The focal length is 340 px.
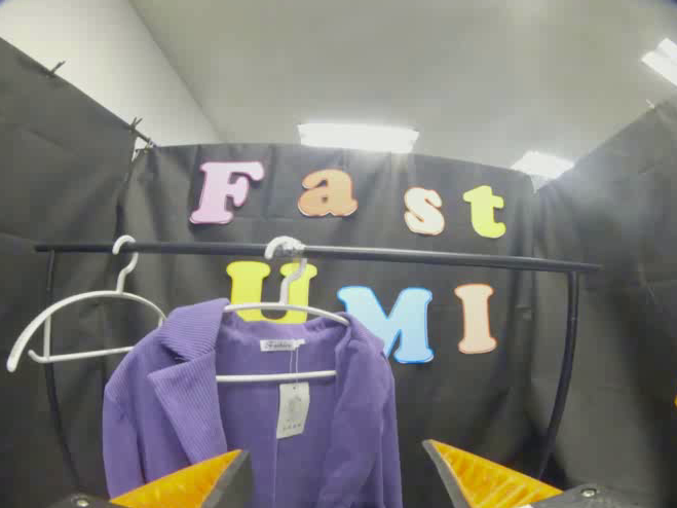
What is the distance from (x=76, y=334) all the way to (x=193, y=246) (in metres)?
0.881

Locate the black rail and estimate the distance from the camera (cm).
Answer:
(314, 252), 44.1 cm

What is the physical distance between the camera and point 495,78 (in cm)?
207.4

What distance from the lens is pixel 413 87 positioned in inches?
96.98

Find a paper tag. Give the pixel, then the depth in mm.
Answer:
(292, 410), 408 mm

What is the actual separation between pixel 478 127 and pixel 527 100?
0.649 metres

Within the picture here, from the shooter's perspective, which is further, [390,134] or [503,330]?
[390,134]

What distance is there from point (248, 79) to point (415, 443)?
3.144 m

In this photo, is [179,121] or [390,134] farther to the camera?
[390,134]

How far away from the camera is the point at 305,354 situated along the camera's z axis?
438 mm

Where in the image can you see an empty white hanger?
(79,326)

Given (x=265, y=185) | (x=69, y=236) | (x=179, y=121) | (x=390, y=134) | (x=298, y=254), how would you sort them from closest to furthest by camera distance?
(x=298, y=254), (x=69, y=236), (x=265, y=185), (x=179, y=121), (x=390, y=134)

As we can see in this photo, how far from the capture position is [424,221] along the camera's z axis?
4.136 ft

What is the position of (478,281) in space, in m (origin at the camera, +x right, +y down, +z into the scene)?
(0.526, 0.106, 1.151)

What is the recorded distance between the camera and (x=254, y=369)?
392 millimetres

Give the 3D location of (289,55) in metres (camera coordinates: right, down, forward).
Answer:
(-0.368, -1.845, 2.182)

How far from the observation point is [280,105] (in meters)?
2.880

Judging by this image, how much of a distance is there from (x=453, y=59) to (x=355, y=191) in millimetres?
1772

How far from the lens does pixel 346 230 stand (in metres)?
1.314

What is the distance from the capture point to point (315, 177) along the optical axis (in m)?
1.383

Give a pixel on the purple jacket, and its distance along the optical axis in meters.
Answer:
[254,435], 0.371 meters
